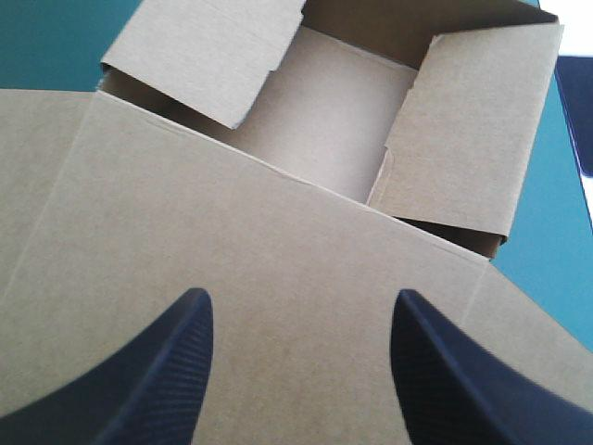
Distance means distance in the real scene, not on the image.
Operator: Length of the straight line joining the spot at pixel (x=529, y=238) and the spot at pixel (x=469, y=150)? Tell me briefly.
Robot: Straight line: 4.8 inches.
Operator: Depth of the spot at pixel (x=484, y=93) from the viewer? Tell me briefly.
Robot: Estimated at 13.7 inches.
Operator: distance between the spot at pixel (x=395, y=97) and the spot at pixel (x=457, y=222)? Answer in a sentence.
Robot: My estimate is 7.0 inches.
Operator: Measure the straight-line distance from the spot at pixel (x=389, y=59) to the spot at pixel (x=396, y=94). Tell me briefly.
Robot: roughly 1.6 inches
